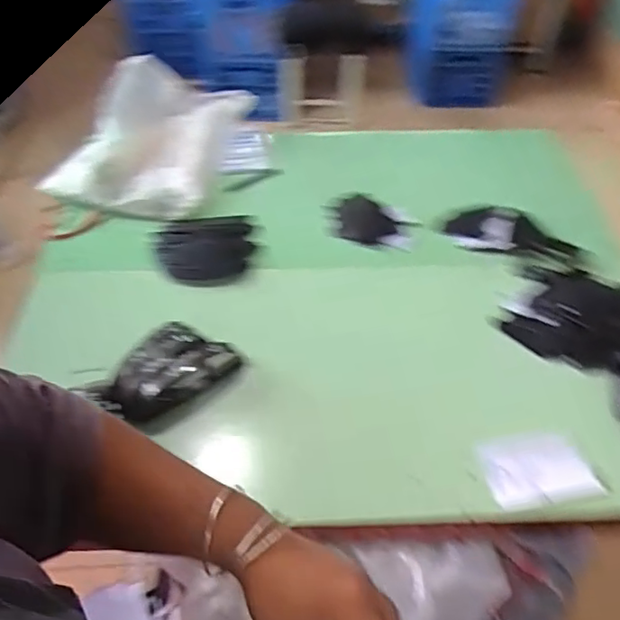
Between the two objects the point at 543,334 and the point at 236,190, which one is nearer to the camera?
the point at 543,334

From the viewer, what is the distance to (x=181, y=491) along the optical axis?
1.387ft

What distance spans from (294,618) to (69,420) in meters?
0.196

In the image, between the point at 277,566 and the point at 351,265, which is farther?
the point at 351,265

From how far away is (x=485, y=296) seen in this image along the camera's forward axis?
113.3 cm

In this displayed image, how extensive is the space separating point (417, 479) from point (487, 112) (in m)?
2.056

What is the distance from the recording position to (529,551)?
0.906 metres

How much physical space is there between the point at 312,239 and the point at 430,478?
51.0cm

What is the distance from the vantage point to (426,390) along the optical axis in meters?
1.180

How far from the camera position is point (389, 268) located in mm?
1190

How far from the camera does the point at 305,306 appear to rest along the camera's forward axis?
1.177 metres

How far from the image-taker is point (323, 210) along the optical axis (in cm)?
124.8

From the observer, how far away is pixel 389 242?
1.210 metres

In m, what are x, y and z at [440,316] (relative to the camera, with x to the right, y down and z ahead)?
(0.245, 0.013, 1.150)

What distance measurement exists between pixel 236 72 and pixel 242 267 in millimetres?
1257

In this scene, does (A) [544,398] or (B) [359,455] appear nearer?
(A) [544,398]

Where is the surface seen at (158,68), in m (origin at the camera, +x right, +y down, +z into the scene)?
(-0.326, -0.520, 1.314)

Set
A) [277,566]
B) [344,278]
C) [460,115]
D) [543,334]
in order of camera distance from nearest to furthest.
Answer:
[277,566] → [543,334] → [344,278] → [460,115]

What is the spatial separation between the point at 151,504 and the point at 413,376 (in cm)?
83.0

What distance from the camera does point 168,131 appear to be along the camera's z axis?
4.239 ft

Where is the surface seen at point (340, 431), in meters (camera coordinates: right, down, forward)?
(0.059, 0.237, 1.196)

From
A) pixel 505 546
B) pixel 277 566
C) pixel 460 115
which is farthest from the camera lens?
pixel 460 115

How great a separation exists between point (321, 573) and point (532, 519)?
547 mm
